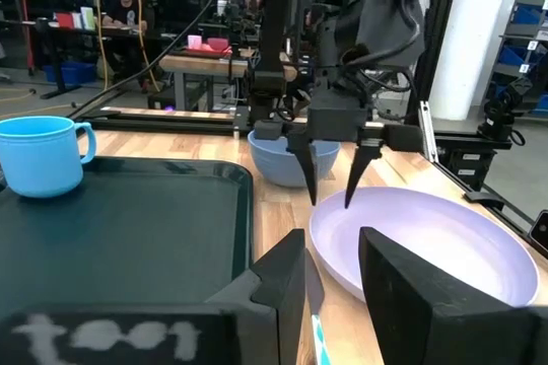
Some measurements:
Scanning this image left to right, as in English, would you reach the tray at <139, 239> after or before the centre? before
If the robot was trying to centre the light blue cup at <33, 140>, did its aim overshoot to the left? no
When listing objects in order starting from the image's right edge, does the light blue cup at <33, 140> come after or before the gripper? after
